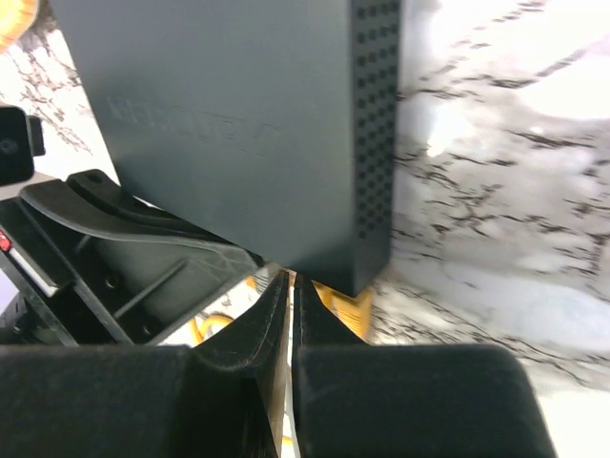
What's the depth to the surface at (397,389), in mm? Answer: 31 mm.
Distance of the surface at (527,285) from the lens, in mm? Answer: 110 mm.
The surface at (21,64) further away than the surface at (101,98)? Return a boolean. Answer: True
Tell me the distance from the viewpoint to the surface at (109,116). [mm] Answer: 175 mm.
